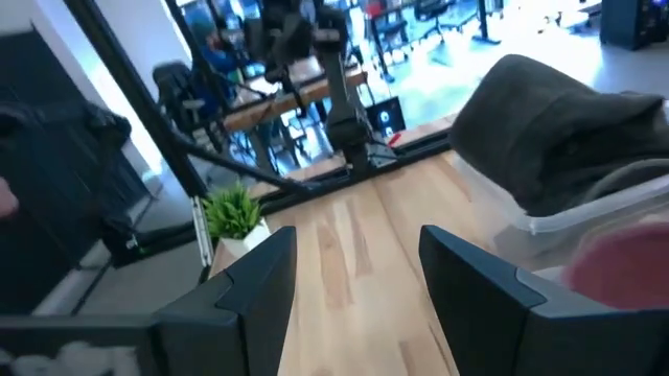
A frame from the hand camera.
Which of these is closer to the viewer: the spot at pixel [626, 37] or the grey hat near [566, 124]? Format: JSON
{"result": "grey hat near [566, 124]"}
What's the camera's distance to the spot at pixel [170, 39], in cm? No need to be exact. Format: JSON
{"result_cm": 274}
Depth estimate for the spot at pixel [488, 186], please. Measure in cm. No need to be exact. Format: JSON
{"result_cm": 40}
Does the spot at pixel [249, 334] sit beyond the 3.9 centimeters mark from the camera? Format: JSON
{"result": true}
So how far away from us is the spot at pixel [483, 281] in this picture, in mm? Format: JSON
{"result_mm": 71}
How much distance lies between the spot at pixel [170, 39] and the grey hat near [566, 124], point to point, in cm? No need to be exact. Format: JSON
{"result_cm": 308}
